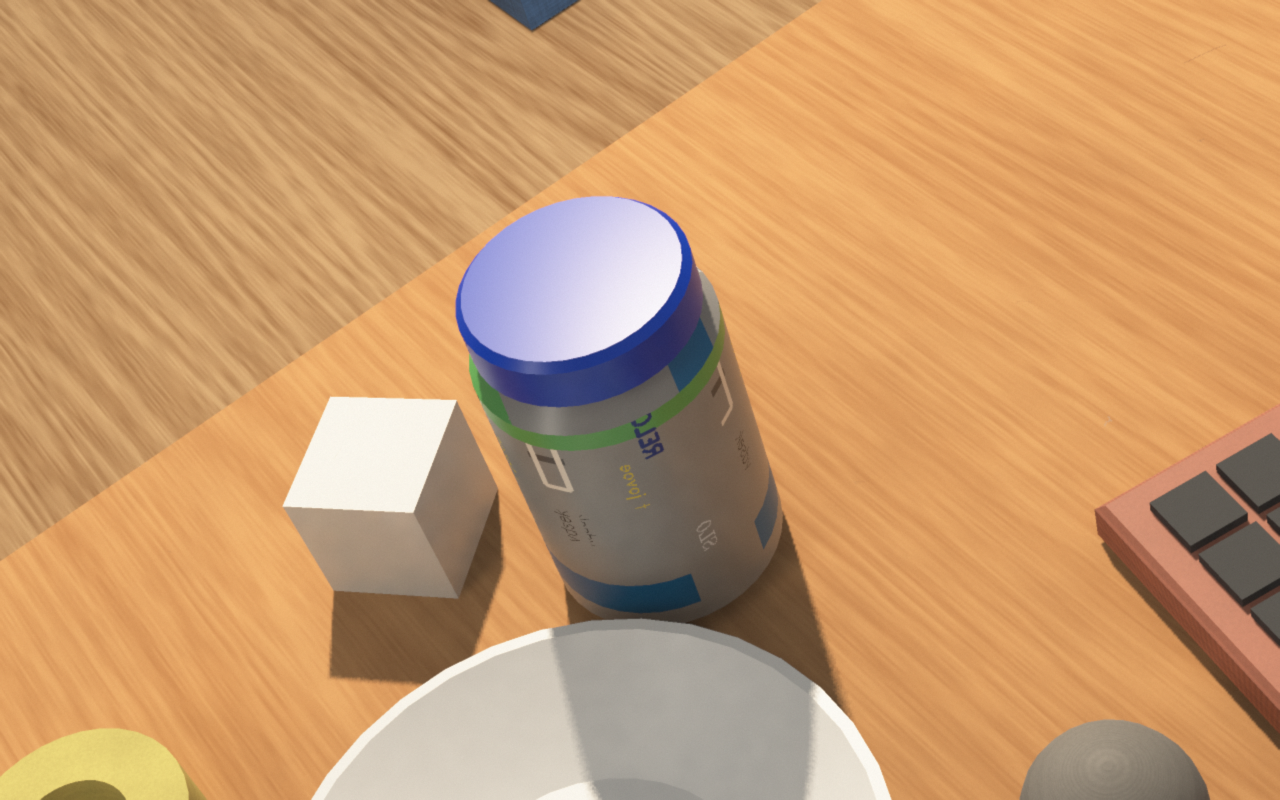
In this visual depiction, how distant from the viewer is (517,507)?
1.817ft

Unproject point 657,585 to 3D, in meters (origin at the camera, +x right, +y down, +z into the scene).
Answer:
(0.004, 0.045, 0.495)

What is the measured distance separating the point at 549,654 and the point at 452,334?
145 mm

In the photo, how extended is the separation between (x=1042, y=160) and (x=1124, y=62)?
47 millimetres

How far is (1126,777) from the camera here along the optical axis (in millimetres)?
412

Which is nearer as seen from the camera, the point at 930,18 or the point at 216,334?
the point at 930,18

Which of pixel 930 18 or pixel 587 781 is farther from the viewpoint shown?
pixel 930 18

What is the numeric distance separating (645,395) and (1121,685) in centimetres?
13.1

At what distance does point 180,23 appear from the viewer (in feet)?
7.602

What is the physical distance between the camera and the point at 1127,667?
47.4 centimetres

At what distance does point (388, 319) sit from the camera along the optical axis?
61.7 centimetres

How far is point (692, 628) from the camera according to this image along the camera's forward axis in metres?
0.482

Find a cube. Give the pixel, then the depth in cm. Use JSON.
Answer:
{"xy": [392, 496], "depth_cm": 51.6}

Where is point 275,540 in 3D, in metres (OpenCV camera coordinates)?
(-0.102, 0.039, 0.568)

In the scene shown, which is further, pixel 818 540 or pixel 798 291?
pixel 798 291

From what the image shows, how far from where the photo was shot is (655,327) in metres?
0.444

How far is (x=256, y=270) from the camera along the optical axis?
1.993 meters

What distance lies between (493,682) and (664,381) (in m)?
0.091
